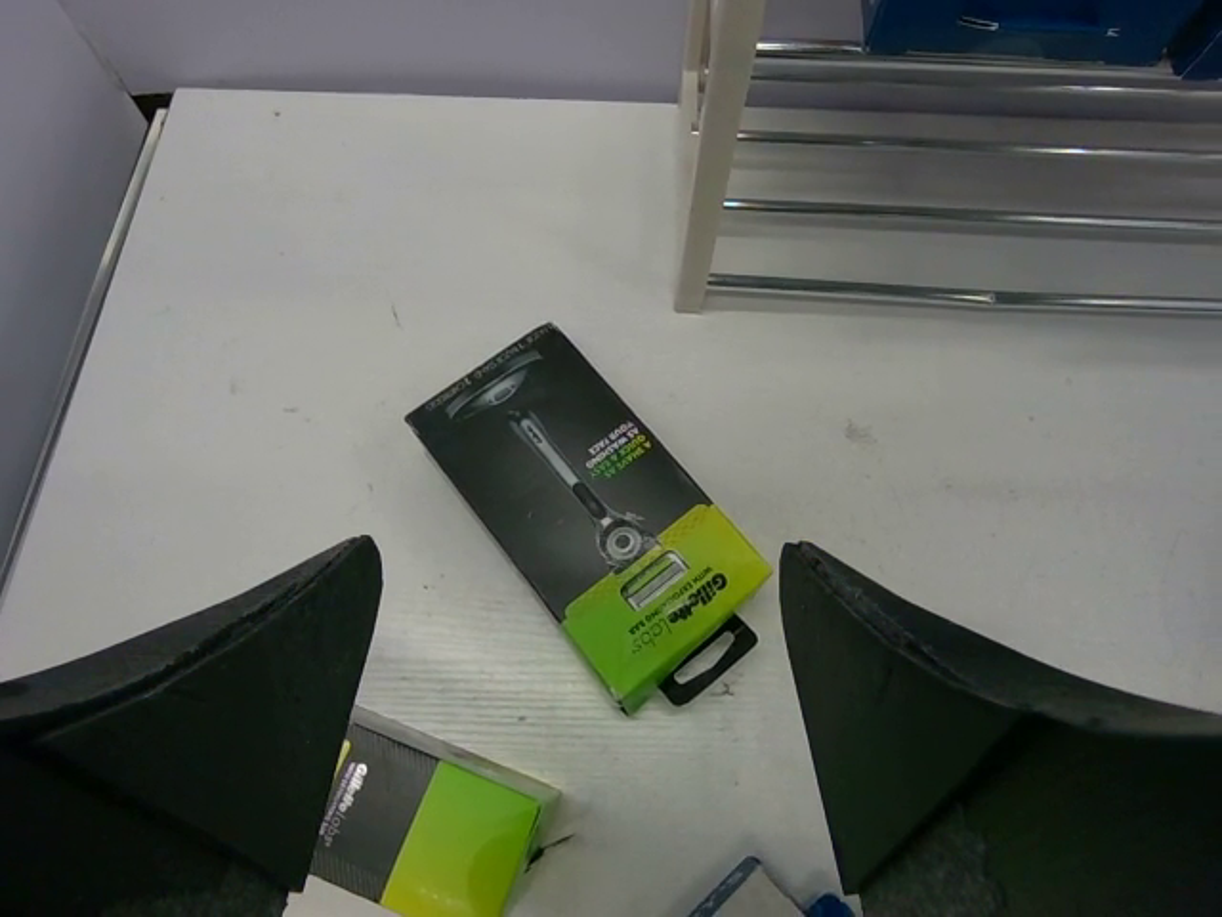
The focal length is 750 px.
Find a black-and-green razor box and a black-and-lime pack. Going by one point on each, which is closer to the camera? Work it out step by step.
Black-and-green razor box: pixel (430, 831), depth ≈ 28.1 cm
Black-and-lime pack: pixel (625, 549), depth ≈ 36.6 cm
Comparison: 28.1 < 36.6
Answer: black-and-green razor box
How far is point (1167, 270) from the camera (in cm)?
48.7
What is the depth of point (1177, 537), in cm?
42.3
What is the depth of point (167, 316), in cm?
47.8
